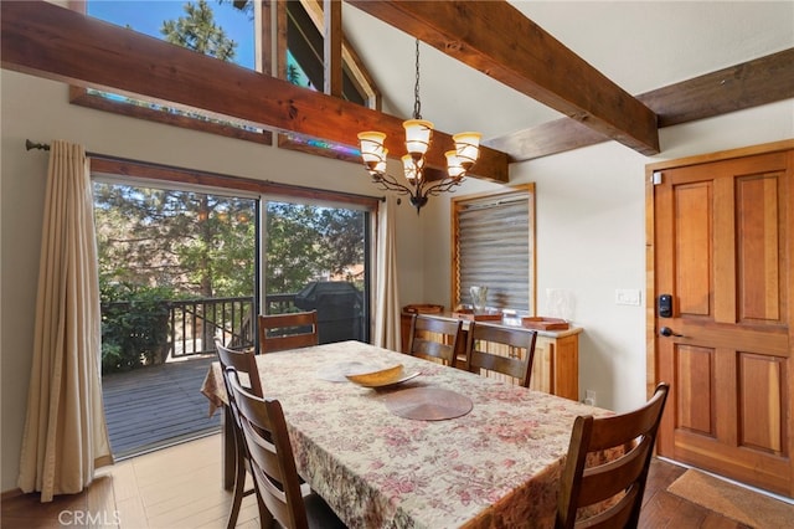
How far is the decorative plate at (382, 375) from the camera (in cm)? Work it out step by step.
Endpoints: (353, 383), (417, 371)
True size ≈ 33.0 cm
Apparent size = √((417 - 353)² + (383 - 371)²) = 65 px
Focal length ≈ 370 px
Distance = focal length × true size / apparent size = 370 × 33.0 / 65 = 187.8 cm
